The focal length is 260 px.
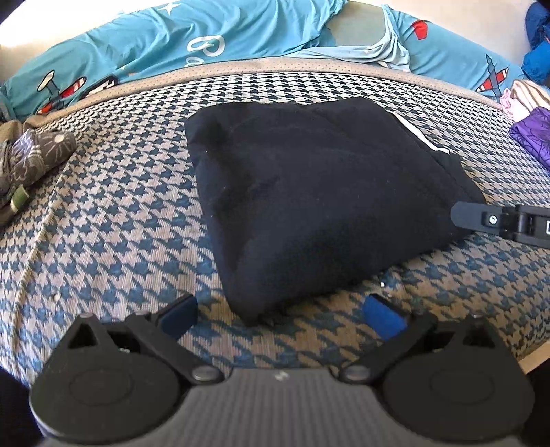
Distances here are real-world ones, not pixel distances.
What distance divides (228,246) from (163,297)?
0.189 ft

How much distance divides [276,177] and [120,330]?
0.159 meters

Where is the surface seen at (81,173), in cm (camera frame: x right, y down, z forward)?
(-24.9, -7.9, 24.1)

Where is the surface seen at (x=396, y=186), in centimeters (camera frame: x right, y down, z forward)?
(9.0, -4.0, 18.3)

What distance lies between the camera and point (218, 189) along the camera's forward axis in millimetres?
186

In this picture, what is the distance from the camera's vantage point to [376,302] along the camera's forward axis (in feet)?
0.424

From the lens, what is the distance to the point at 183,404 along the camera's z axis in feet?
0.144

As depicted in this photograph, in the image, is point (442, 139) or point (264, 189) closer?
point (264, 189)

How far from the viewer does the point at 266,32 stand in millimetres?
379

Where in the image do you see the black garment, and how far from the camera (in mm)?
(309, 193), 184 mm

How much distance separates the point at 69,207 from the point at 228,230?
19.8cm

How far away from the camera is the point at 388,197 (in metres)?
0.175

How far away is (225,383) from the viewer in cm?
5.2

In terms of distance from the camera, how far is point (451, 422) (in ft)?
0.112

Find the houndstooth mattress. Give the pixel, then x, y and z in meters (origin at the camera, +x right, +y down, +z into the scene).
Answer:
(113, 220), at (-0.152, -0.015, 0.197)

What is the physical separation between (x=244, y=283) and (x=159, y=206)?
12.1 cm

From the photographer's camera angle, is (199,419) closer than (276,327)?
Yes

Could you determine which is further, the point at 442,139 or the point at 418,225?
the point at 442,139

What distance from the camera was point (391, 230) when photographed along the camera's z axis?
16.3cm
